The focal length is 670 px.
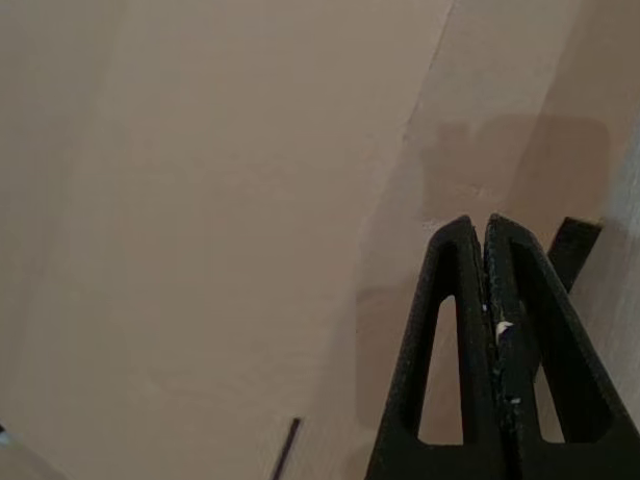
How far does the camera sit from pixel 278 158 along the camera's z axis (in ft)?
0.792

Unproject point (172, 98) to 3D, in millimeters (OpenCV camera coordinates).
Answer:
(-57, -56, 279)

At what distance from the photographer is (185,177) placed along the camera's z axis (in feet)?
0.888

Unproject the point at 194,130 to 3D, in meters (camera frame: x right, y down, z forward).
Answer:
(-0.047, -0.042, 0.271)

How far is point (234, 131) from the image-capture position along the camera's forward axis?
0.844 ft

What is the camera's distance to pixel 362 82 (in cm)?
22.0

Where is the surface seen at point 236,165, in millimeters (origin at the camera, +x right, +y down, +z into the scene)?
(-29, -27, 254)

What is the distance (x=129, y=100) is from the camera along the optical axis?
29.4 cm

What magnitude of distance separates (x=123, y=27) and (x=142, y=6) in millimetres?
13

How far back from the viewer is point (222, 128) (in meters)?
0.261

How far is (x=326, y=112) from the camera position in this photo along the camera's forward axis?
0.230 metres

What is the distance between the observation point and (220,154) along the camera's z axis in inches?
10.26

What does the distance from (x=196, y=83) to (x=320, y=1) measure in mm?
64

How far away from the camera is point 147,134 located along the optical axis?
0.938ft
